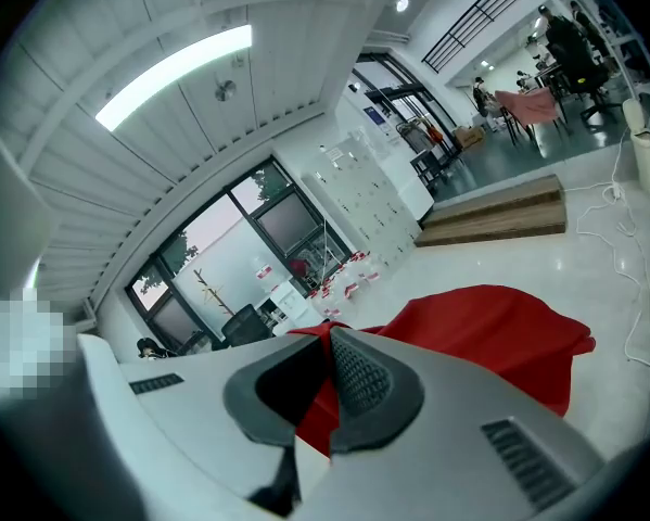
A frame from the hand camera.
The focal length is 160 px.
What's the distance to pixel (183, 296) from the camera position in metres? ~2.16 m.
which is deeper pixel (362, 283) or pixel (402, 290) Pixel (362, 283).
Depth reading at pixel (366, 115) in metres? ~2.42 m.
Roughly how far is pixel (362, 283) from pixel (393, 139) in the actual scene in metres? ~2.75 m.
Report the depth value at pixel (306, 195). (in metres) ~2.46 m.
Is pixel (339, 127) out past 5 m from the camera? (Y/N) N.
